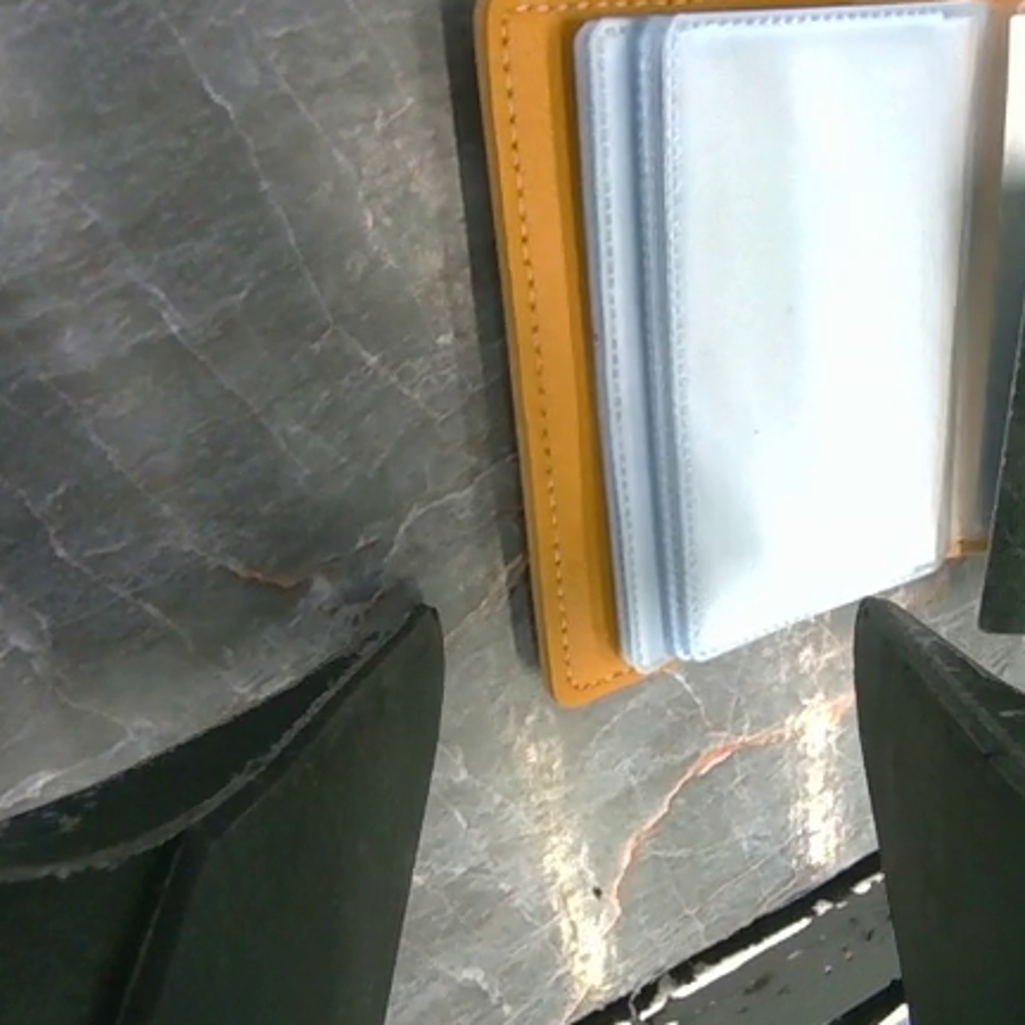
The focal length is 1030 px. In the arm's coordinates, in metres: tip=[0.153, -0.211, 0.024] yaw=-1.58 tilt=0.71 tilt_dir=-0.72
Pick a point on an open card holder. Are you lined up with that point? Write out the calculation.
Open card holder: pixel (810, 330)
Going straight down, the gripper lands at: (618, 605)
Gap right in the image ≈ 0.032 m
Gap up in the image ≈ 0.039 m
Image right, in the arm's axes = (cos(yaw), sin(yaw)) = (cos(-1.58), sin(-1.58)) = (-0.009, -1.000)
Image up, in the arm's axes = (-sin(yaw), cos(yaw)) = (1.000, -0.009)
Move = gap right · image right + gap up · image up = 0.032 · (-0.009, -1.000) + 0.039 · (1.000, -0.009) = (0.039, -0.032) m
New position = tip + move = (0.153, -0.211) + (0.039, -0.032) = (0.192, -0.243) m
Length of the move = √(0.039² + (-0.032)²) = 0.050 m
Lined up (within 0.02 m)? 0.050 ≥ 0.02, so no
